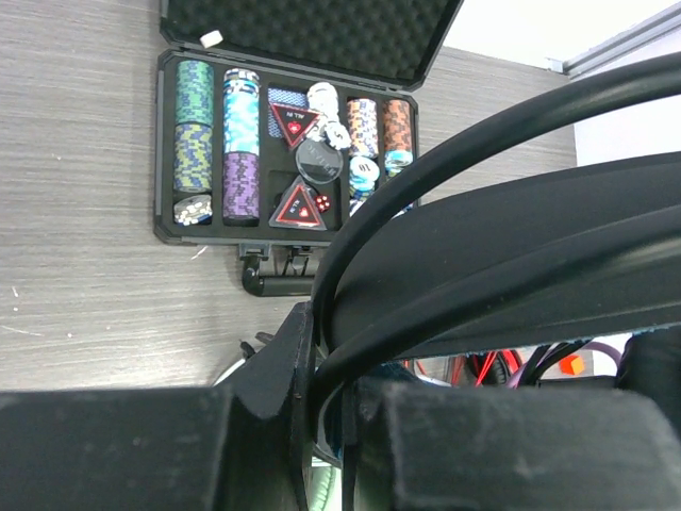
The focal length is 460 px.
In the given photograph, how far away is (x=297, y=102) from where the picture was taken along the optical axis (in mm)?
559

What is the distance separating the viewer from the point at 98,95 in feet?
1.65

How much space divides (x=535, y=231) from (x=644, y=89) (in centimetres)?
2.7

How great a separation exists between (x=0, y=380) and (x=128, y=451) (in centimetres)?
52.8

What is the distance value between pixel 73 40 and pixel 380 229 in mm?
544

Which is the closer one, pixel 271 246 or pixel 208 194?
pixel 208 194

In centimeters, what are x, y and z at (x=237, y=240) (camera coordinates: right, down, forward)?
(-11.3, -1.7, 50.5)

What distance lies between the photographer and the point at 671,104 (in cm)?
73.9

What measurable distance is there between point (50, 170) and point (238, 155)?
0.20 m

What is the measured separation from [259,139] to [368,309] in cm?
45.8

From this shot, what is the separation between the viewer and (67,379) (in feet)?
1.53

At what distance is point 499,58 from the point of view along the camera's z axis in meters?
0.79

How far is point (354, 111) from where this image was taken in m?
0.58

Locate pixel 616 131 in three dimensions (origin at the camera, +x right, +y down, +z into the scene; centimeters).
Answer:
(48.9, -22.0, 81.7)

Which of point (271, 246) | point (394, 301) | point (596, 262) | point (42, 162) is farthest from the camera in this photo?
point (271, 246)

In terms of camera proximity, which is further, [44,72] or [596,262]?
[44,72]

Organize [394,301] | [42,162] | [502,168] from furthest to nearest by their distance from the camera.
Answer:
[502,168] > [42,162] > [394,301]

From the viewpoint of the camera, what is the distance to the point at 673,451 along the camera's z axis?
3.3cm

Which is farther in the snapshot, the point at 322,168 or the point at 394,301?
the point at 322,168

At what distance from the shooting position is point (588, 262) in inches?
2.53

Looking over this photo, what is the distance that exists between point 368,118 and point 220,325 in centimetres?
31.1

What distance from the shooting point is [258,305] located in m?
0.56

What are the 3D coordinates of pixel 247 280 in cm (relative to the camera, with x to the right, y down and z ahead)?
(-10.8, 2.9, 53.3)
